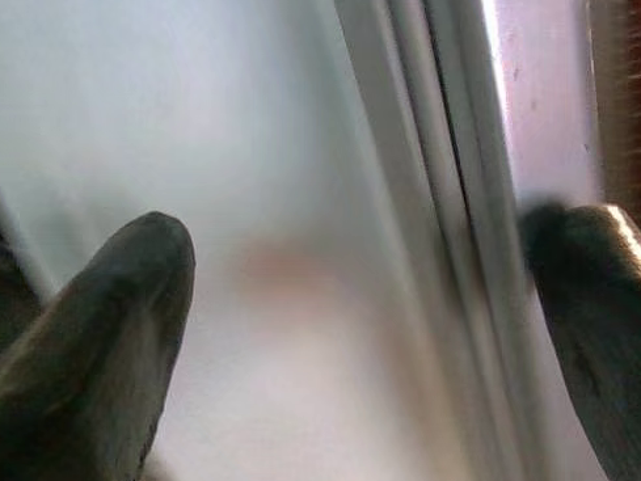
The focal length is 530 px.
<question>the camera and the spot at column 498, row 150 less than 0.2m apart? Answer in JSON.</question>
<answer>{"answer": true}</answer>
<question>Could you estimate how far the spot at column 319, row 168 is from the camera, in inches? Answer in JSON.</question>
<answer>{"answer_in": 4.3}</answer>
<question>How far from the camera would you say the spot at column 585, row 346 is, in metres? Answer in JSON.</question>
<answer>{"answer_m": 0.077}</answer>
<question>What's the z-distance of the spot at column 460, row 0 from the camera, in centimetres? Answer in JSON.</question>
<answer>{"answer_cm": 7.4}</answer>
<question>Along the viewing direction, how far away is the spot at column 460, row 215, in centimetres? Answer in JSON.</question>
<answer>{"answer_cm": 9.0}</answer>
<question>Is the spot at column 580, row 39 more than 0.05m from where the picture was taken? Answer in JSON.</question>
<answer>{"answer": true}</answer>
